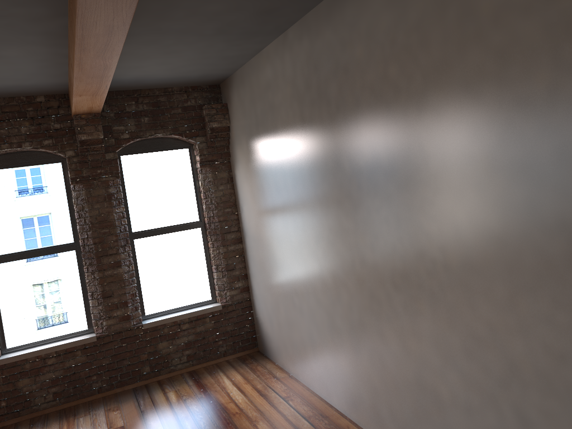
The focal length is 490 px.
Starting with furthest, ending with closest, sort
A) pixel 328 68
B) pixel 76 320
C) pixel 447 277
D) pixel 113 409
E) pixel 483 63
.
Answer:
pixel 76 320, pixel 113 409, pixel 328 68, pixel 447 277, pixel 483 63

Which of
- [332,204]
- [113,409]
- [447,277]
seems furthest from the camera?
[113,409]

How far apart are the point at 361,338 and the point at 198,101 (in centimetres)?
353

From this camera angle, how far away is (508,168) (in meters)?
2.37

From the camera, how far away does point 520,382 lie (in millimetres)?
2488

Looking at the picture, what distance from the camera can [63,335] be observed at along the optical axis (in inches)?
218

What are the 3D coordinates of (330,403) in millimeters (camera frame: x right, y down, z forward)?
(414, 1948, 4561)

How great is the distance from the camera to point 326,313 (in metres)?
4.37

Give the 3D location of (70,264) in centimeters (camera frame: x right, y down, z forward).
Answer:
(-244, 83, 560)

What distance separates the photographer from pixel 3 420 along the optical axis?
5146 millimetres

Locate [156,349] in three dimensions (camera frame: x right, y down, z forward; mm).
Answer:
(-1521, 1855, 5796)

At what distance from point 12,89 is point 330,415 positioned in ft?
14.3

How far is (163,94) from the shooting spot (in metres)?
5.87

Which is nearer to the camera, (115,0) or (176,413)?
(115,0)

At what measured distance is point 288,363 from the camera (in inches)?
213

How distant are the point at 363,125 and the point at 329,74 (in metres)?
0.57

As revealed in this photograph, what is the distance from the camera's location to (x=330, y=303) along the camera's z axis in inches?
168

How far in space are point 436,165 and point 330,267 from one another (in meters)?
1.65

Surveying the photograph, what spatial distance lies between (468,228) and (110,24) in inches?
89.3

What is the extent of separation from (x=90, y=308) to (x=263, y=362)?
82.8 inches

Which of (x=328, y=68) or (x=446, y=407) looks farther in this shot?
(x=328, y=68)

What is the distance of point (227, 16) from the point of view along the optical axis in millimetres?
3701

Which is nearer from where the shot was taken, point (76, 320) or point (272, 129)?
point (272, 129)
